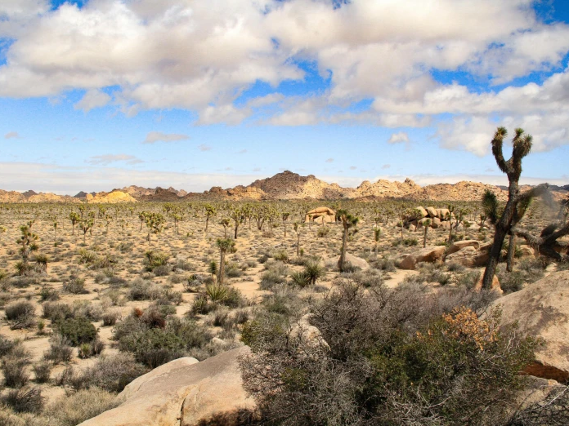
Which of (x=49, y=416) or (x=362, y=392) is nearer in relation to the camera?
(x=362, y=392)

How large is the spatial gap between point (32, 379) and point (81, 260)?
20011 millimetres

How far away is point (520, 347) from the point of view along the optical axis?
189 inches

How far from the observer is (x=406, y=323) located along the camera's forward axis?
7162 mm

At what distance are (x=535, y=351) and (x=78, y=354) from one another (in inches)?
420

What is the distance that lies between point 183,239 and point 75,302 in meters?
27.1

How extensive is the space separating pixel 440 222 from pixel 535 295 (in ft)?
146

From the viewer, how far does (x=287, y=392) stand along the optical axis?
4422mm

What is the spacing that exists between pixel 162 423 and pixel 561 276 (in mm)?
8155

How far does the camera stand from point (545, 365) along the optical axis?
19.6 ft

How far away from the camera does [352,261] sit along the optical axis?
25577mm

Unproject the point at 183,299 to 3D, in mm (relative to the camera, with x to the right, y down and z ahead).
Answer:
(-4611, 3945, 17268)

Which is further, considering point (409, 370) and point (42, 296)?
point (42, 296)

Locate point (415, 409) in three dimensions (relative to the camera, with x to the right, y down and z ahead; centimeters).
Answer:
(132, 199, 386)

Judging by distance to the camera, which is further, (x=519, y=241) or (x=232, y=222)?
(x=232, y=222)

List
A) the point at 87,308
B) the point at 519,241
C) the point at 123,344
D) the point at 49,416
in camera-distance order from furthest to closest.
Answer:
1. the point at 519,241
2. the point at 87,308
3. the point at 123,344
4. the point at 49,416

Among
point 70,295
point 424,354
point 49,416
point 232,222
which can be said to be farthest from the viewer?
point 232,222

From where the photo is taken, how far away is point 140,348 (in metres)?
9.86

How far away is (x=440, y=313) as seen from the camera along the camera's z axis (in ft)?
26.1

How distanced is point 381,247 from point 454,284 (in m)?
16.6

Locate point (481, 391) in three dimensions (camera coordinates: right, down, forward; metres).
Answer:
(2.16, 1.96, 4.20)

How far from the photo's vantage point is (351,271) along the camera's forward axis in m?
24.0

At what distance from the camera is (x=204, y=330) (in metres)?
11.7
